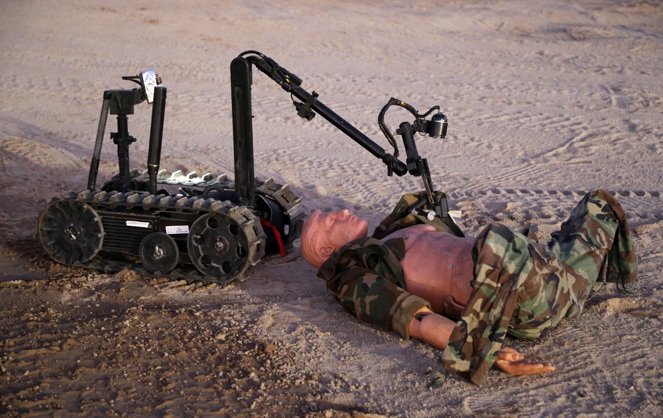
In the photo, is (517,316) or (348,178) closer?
(517,316)

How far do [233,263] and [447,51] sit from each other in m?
10.4

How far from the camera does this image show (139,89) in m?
5.91

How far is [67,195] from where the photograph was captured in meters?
5.75

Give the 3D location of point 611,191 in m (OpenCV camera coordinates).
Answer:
(3.17, -0.19, 7.86)

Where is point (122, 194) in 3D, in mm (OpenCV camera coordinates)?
(-1727, -120, 5742)

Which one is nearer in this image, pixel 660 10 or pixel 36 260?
pixel 36 260

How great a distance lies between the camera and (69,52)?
48.6 feet

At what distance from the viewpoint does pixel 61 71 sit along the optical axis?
13570 millimetres

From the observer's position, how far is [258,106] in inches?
451

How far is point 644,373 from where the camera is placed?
4.13m

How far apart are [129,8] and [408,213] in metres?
15.6

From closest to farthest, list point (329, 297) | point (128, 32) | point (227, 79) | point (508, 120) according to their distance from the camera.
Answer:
point (329, 297) < point (508, 120) < point (227, 79) < point (128, 32)

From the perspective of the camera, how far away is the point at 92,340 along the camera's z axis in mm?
4672

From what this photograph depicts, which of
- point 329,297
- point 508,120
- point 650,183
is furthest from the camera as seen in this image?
point 508,120

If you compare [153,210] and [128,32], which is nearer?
[153,210]

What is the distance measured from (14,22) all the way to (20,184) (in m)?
10.8

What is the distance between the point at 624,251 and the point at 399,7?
1573 cm

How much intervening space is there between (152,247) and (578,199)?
4634mm

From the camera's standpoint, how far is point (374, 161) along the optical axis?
366 inches

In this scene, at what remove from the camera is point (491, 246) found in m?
3.99

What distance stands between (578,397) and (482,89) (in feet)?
28.4

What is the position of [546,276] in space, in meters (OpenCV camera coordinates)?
(1.34, 0.42, 4.33)
